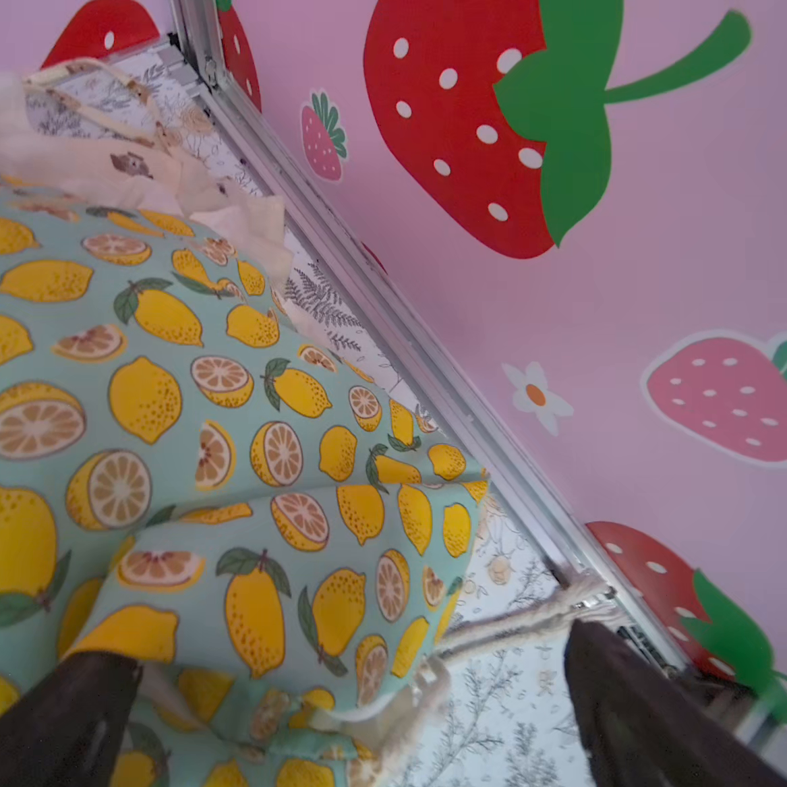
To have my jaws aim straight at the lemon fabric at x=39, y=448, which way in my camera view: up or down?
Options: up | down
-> up
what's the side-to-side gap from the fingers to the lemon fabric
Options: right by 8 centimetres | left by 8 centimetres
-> left by 8 centimetres
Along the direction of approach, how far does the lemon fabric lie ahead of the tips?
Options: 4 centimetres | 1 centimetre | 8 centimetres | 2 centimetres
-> 4 centimetres
